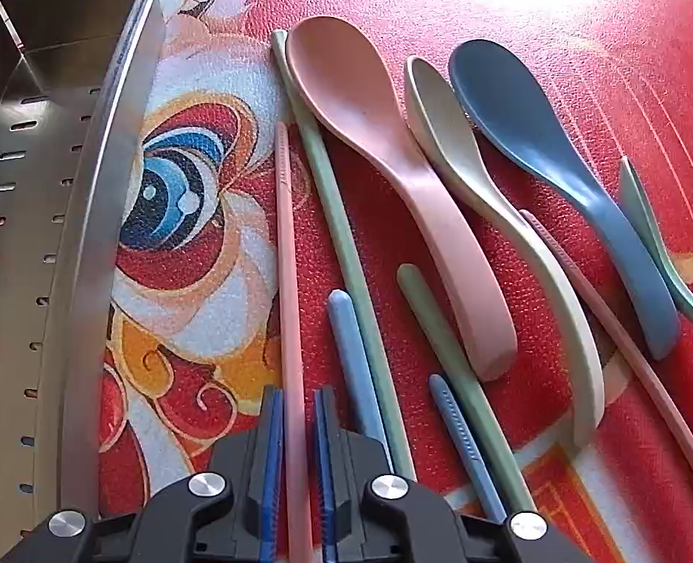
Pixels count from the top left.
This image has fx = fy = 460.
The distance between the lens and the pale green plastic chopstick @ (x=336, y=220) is 5.8in.
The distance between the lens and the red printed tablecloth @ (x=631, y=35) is 9.2in.
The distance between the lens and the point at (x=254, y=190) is 6.0in.
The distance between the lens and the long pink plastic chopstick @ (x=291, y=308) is 5.4in.
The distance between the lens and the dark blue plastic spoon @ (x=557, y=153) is 6.3in.
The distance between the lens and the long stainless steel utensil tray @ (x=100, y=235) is 4.6in.
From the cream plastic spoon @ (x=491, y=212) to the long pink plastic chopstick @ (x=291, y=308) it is 2.7in.
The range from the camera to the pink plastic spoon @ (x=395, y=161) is 5.6in.
